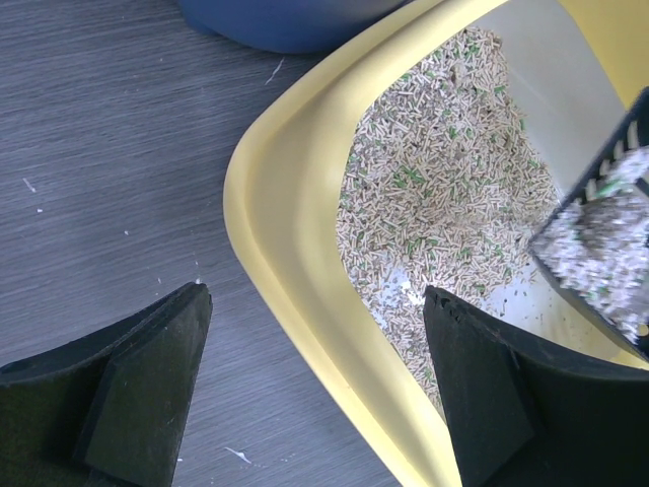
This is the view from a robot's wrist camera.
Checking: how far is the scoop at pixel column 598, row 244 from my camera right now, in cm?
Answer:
That's 17.8 cm.
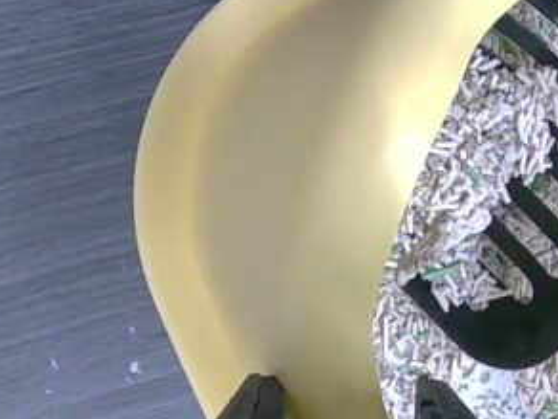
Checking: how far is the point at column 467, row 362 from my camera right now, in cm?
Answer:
That's 26.2 cm.
